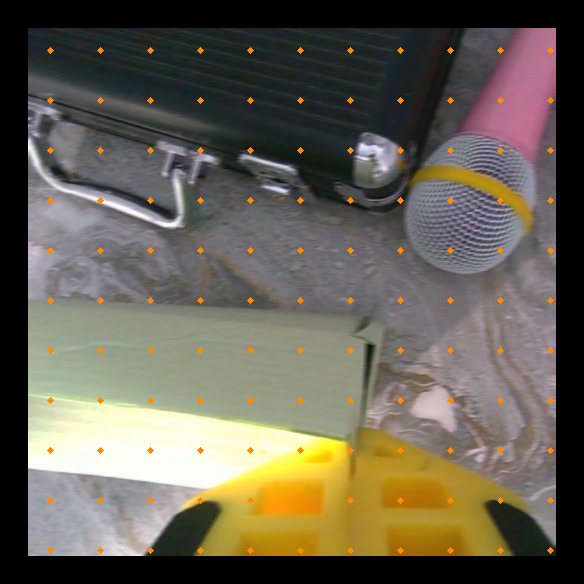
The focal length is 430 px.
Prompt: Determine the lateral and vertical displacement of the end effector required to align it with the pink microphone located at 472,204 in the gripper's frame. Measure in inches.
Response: 1.8 inches to the right, 1.3 inches up

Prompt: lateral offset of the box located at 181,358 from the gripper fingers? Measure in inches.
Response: 1.4 inches to the left

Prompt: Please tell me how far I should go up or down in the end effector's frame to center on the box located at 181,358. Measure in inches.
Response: 0.8 inches up

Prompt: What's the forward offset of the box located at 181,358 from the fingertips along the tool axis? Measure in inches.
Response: 0.2 inches

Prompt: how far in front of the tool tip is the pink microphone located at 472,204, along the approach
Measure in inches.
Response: 3.5 inches

